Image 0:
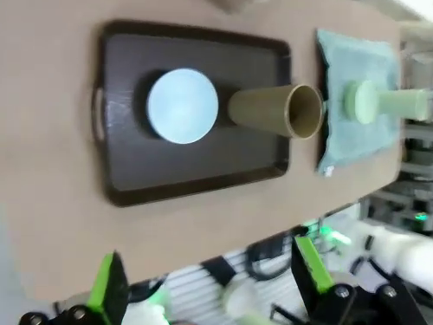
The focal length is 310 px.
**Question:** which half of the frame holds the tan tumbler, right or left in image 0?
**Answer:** right

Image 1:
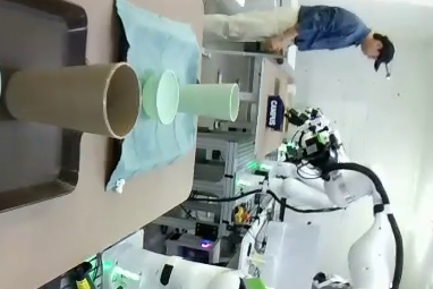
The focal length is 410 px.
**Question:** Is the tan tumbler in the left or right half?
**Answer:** left

